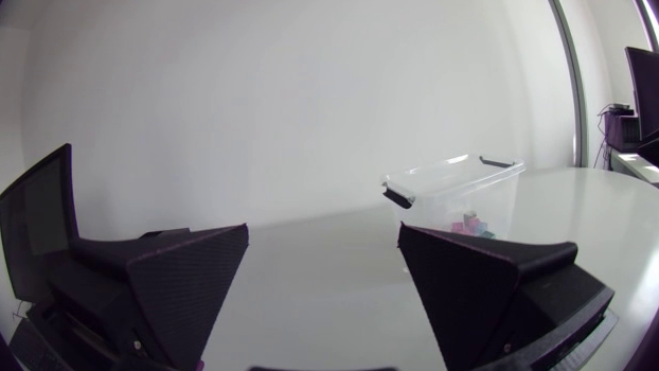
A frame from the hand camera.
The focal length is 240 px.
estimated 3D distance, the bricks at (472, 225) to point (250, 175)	67.2 cm
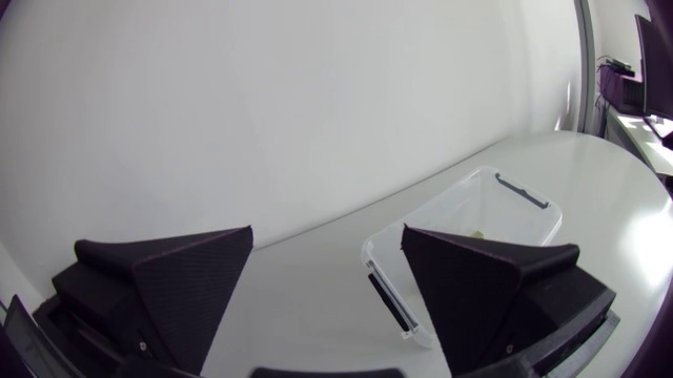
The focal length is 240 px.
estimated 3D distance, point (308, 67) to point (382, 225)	41.3 cm
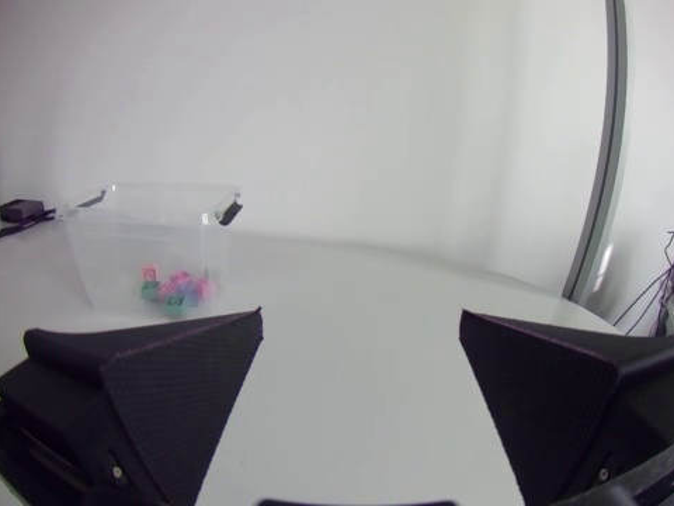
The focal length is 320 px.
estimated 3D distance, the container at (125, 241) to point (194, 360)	38.5 cm
